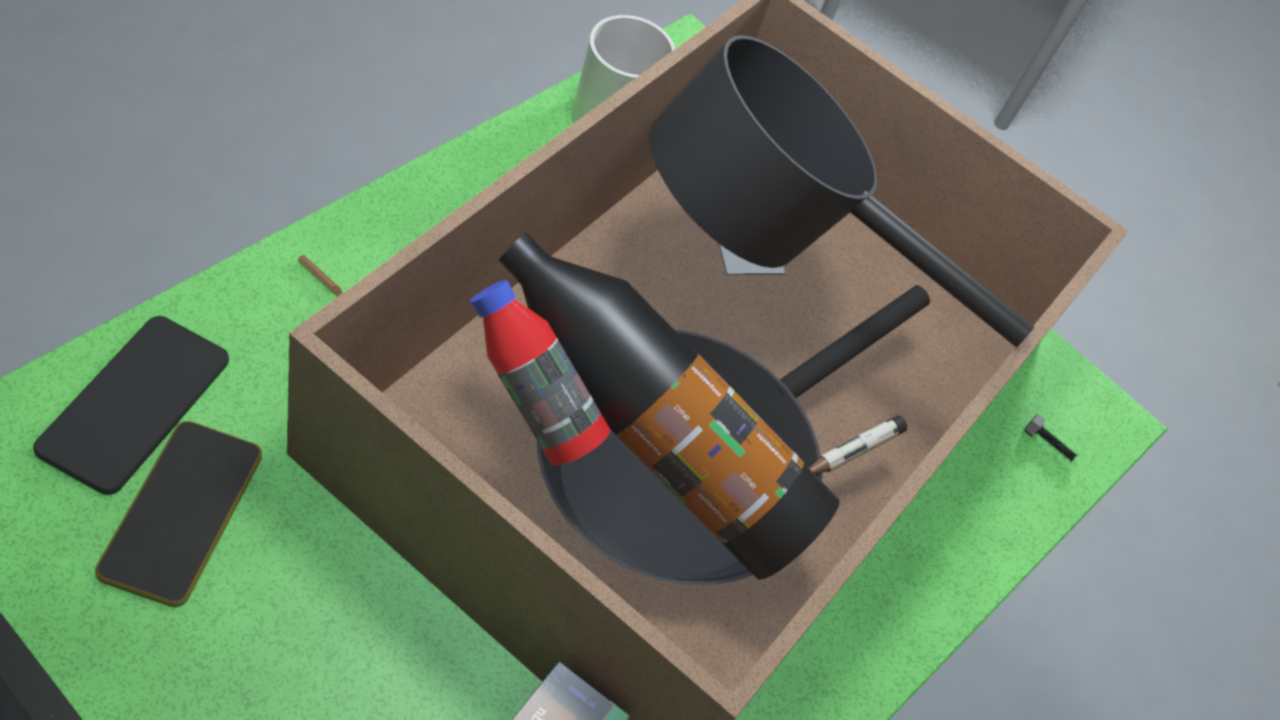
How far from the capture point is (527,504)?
111.0cm

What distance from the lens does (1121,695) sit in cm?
190.6

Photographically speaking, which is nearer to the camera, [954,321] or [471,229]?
[471,229]

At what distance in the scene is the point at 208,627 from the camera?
99.9 cm

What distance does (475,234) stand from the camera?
1.08 metres

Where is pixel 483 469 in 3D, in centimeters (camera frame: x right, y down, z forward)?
(-12.8, 8.9, 111.9)

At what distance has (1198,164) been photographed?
2.58m

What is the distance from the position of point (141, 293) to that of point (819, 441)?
1.13 m

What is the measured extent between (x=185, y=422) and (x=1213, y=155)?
2.15m

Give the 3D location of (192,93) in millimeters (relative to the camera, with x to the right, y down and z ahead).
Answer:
(-698, -416, 2142)

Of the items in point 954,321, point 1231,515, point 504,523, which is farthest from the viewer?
point 1231,515

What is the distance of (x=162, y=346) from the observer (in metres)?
1.11

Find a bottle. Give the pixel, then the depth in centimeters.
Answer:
[677,412], 100.0 centimeters

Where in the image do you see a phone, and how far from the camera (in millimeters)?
(131, 405), 1076 millimeters

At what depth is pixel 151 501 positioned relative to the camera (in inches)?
40.75

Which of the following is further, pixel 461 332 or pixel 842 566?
pixel 461 332

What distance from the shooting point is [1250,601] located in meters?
2.04

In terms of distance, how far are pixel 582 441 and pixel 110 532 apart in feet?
1.19

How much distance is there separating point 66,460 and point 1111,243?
87.2 centimetres
